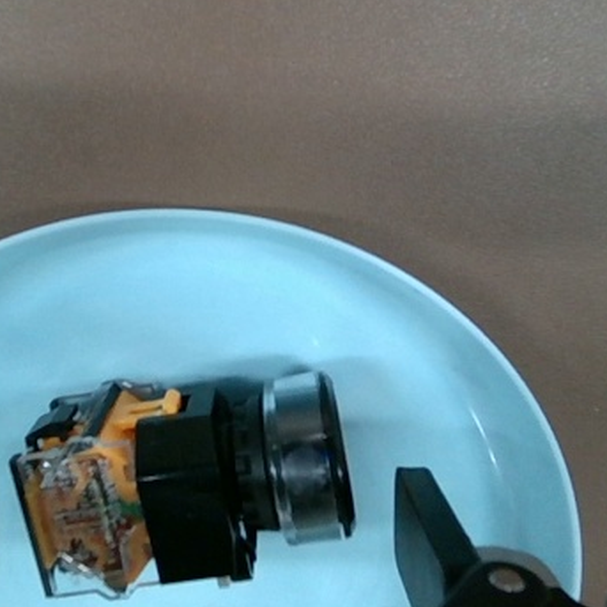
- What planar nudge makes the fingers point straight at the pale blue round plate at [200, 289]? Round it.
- Right 0 centimeters and up 5 centimeters
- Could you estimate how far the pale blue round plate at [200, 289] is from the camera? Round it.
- 16 centimeters
